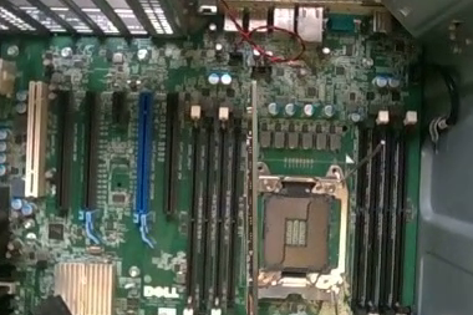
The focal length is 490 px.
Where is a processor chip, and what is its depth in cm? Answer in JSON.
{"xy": [295, 219], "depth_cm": 37.1}
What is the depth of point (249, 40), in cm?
36.9
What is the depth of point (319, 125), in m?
0.37
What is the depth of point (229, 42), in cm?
37.2
